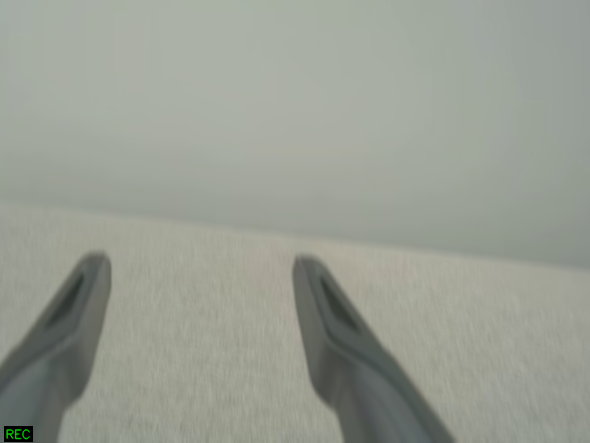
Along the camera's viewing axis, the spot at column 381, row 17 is 0.539 m out.
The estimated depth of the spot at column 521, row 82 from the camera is 0.558 m.
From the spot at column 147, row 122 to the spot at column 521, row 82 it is 0.455 m.
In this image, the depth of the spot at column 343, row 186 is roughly 0.638 m.
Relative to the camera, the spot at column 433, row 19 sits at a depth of 0.536 m.
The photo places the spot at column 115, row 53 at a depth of 0.587 m.
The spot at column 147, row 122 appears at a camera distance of 0.627 m.
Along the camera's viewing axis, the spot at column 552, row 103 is 0.566 m out.
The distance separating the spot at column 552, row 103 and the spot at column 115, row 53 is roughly 0.526 m.
